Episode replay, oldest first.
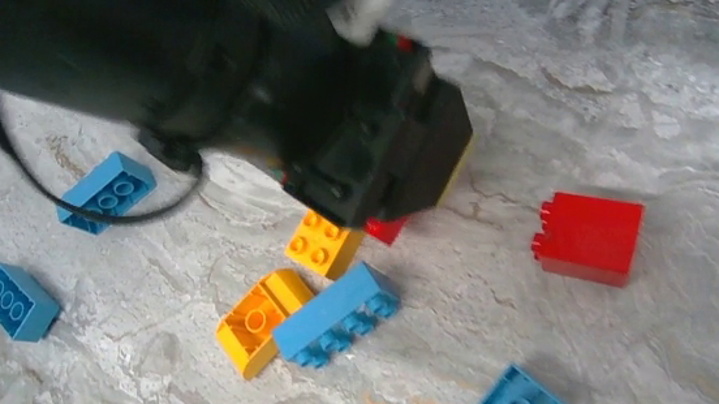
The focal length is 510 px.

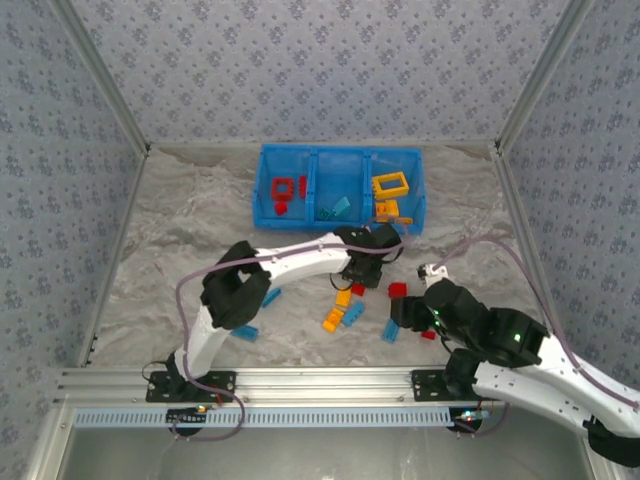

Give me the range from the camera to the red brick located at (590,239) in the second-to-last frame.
Approx. 22.2 cm
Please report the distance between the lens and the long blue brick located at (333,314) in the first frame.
Approx. 26.0 cm
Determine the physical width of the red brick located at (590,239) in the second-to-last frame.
Approx. 4.0 cm
